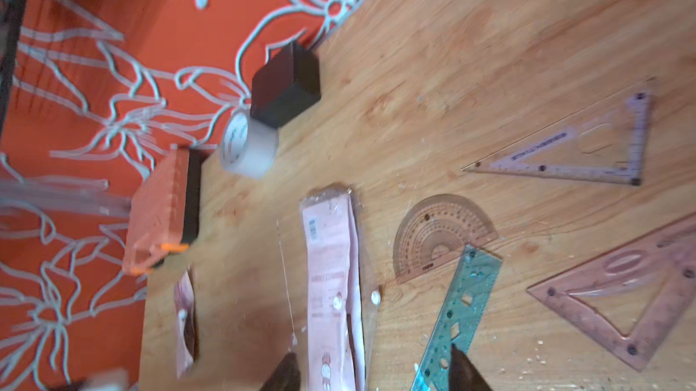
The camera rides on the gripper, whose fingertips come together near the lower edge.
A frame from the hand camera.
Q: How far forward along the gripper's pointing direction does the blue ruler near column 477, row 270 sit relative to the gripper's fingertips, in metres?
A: 0.122 m
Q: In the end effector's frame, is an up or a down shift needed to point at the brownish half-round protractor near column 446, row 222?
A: down
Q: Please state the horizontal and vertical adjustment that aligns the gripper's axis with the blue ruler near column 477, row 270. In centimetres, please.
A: 8.0 cm to the right, 6.1 cm down
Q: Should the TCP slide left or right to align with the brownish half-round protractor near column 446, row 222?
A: right
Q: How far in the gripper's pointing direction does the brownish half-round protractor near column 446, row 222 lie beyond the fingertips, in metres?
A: 0.159 m
